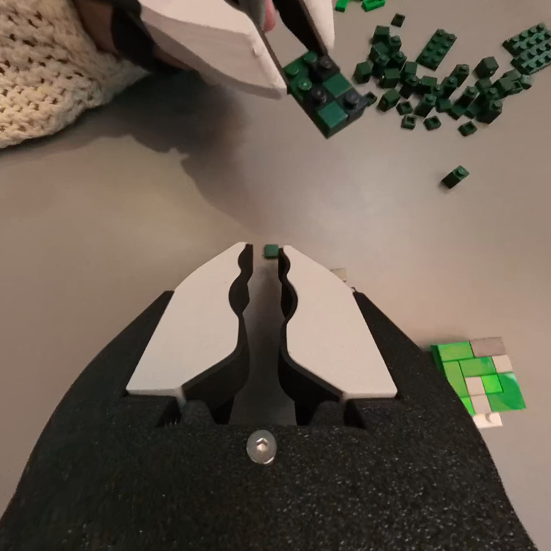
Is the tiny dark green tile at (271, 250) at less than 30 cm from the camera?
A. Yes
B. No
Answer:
A
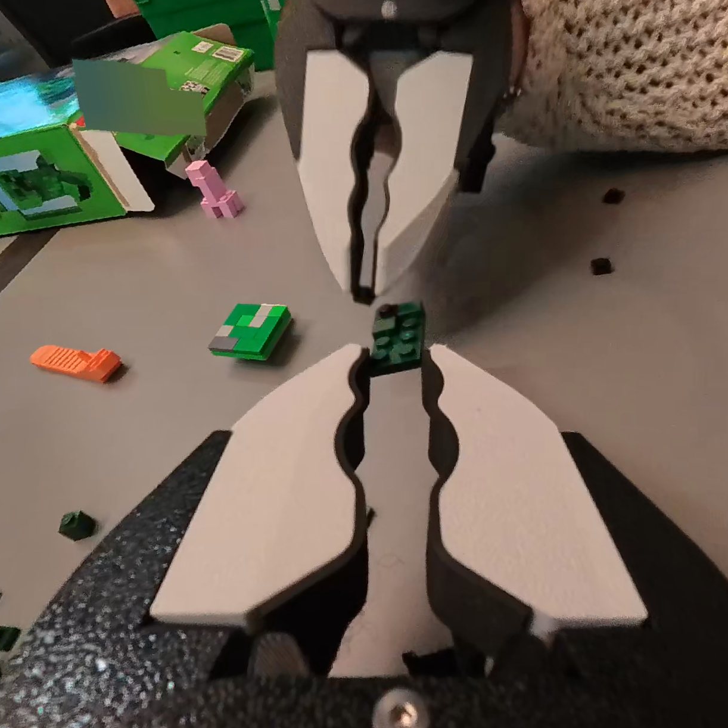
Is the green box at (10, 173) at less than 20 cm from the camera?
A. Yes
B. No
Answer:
B
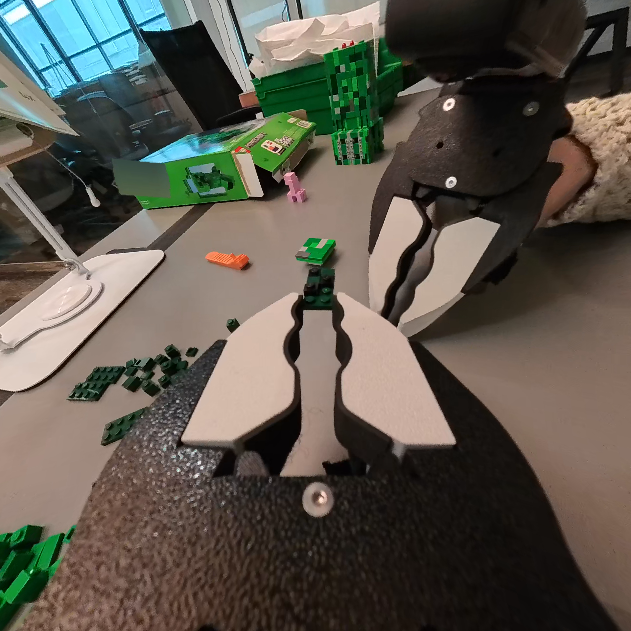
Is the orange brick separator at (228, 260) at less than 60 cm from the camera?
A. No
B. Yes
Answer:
B
